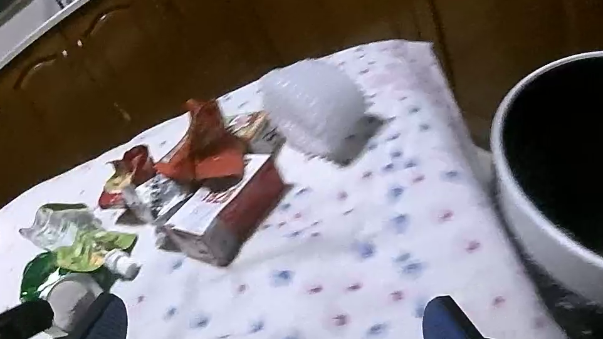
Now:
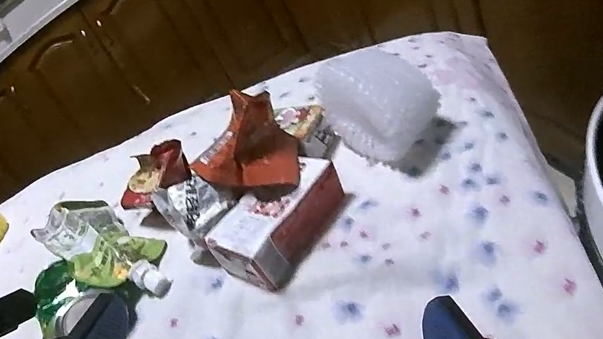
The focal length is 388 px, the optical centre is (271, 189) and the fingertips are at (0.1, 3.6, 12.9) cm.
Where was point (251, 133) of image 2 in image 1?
[203, 135]
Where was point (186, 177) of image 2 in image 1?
[152, 176]
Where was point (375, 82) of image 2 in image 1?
[307, 87]
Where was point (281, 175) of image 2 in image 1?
[227, 168]
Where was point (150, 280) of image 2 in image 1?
[122, 265]
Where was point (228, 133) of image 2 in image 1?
[186, 136]
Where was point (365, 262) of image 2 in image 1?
[296, 237]
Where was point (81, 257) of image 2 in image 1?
[63, 249]
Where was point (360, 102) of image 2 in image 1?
[295, 105]
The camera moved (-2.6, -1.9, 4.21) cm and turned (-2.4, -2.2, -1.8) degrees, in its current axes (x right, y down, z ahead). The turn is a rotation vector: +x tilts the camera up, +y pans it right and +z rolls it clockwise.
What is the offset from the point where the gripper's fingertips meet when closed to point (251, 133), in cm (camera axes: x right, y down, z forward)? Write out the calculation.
Match in image 1: (203, 135)
Lens distortion: small
Corrected for the turn = (203, 135) rotated by (2.4, 2.2, 1.8) degrees = (220, 117)
Parallax in x = 220 - 251 = -31 px
Pixels from centre = 220 - 271 = -51 px
Depth = (focal length * move right - pixels from centre * move ahead) / parallax = (388 * (-2.6) - (-51) * 4.21) / (-31) = (-1008.8 - (-214.71)) / (-31) = -794.09 / (-31) = 25.6 cm
Right of the camera = (x - centre x) * depth / focal length = (251 - 271) * 25.6 / 388 = -1.3 cm
Down from the camera = (y - centre y) * depth / focal length = (133 - 189) * 25.6 / 388 = -3.7 cm
From the fingertips = (right, down, depth) - fingertips = (-1.3, -3.7, 25.6) - (0.1, 3.6, 12.9) = (-1.4, -7.3, 12.7) cm
Would the fingertips close on that exact spot? no
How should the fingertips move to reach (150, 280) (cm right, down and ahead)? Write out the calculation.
Match in image 1: (122, 265)
Lens distortion: small
Corrected for the turn = (122, 265) rotated by (2.4, 2.2, 1.8) degrees = (138, 243)
Parallax in y = 243 - 280 = -37 px
Pixels from centre = 243 - 189 = 54 px
Depth = (focal length * move down - pixels from centre * move ahead) / parallax = (388 * (-1.9) - 54 * 4.21) / (-37) = (-737.2 - 227.34) / (-37) = -964.54 / (-37) = 26.1 cm
Right of the camera: about -8.6 cm
Down from the camera: about 6.5 cm
From the fingertips = (right, down, depth) - fingertips = (-8.6, 6.5, 26.1) - (0.1, 3.6, 12.9) = (-8.7, 2.9, 13.2) cm
Would the fingertips close on that exact spot? no
